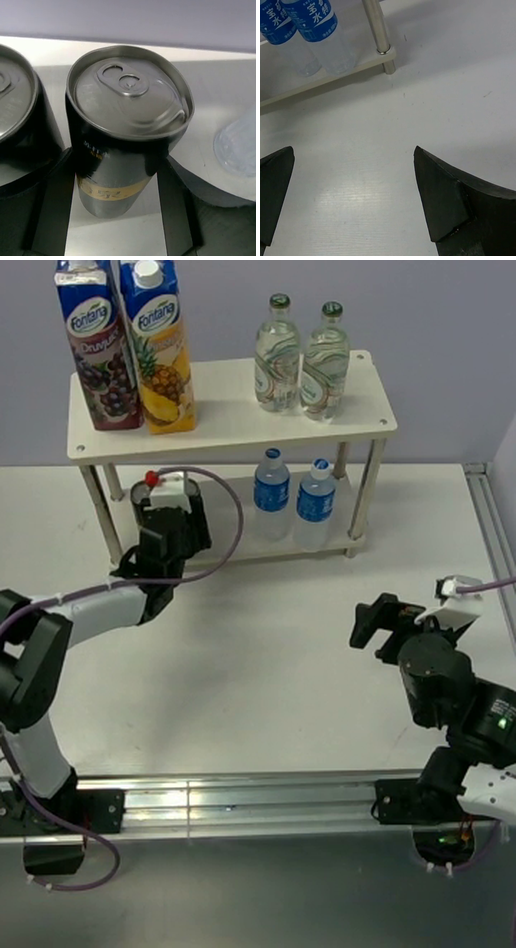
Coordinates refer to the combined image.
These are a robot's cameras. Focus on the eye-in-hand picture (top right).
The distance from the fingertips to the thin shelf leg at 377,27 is 28.6 centimetres.
